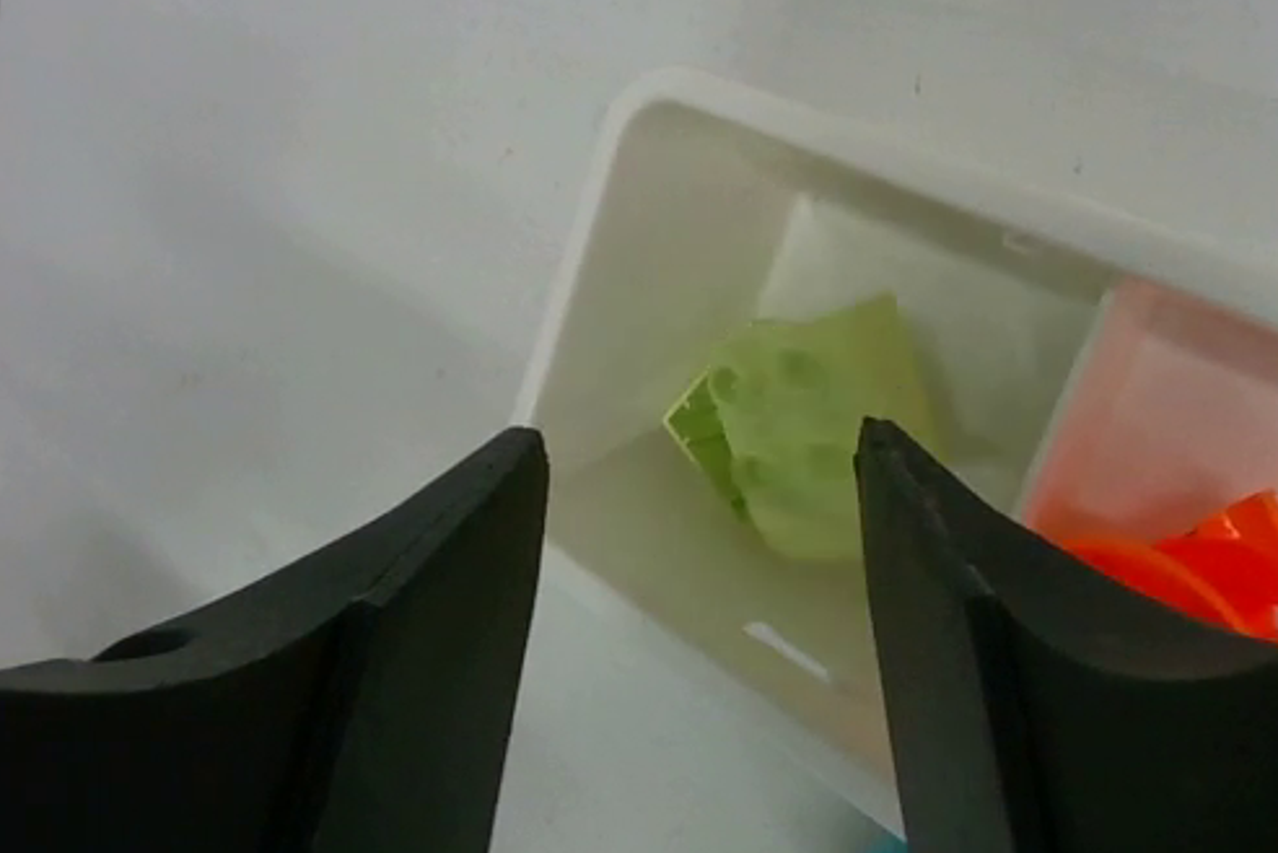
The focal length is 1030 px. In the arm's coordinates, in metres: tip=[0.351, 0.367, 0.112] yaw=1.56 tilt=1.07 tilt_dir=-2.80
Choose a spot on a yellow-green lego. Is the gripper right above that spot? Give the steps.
Yellow-green lego: at (812, 421)
Going straight down, the gripper lands at: (923, 430)
Error right in the image ≈ -0.011 m
Error up in the image ≈ 0.003 m
Image right, in the arm's axes = (cos(yaw), sin(yaw)) = (cos(1.56), sin(1.56)) = (0.011, 1.000)
Image up, in the arm's axes = (-sin(yaw), cos(yaw)) = (-1.000, 0.011)
Move = error right * image right + error up * image up = -0.011 * (0.011, 1.000) + 0.003 * (-1.000, 0.011) = (-0.003, -0.011) m
New position = tip + move = (0.351, 0.367) + (-0.003, -0.011) = (0.348, 0.356) m
Distance to move = sqrt((-0.003)^2 + (-0.011)^2) = 0.011 m
Lined up (within 0.02 m)? 0.011 < 0.02, so yes
